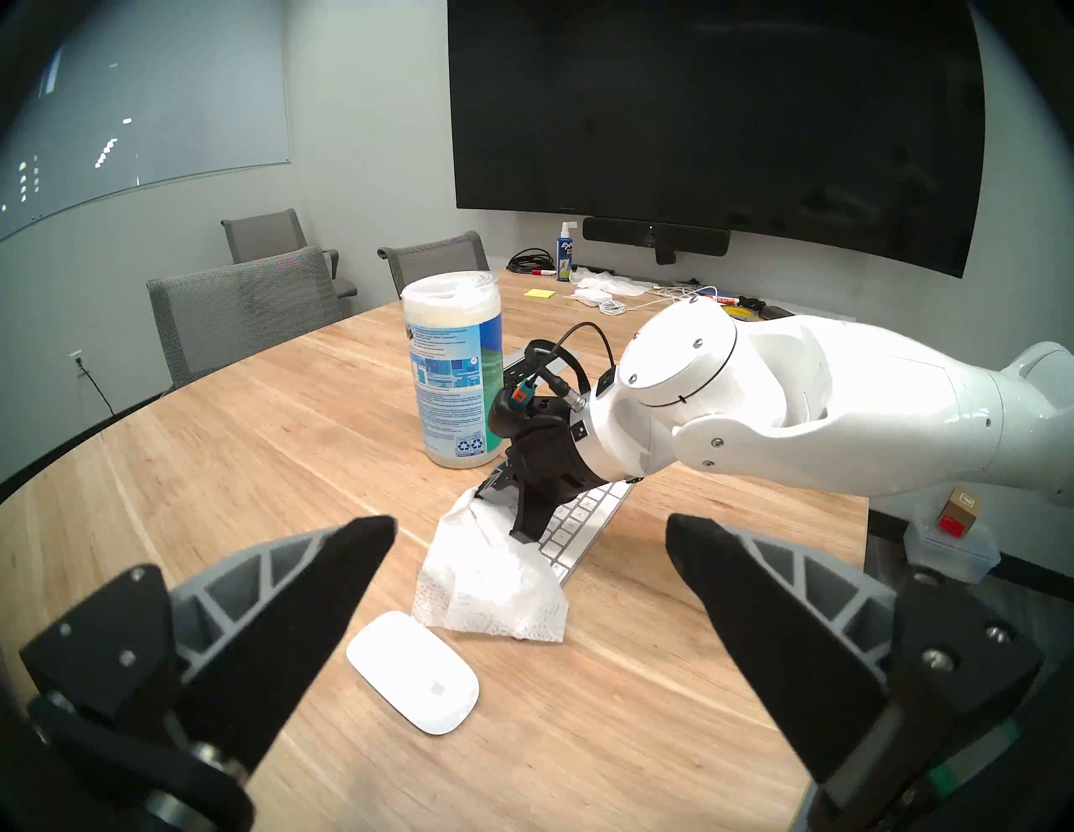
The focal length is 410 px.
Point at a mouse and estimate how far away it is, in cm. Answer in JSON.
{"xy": [413, 668], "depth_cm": 28.1}
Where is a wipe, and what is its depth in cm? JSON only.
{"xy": [487, 581], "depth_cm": 34.9}
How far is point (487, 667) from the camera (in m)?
0.299
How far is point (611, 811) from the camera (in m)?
0.213
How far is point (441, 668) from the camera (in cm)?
28.3
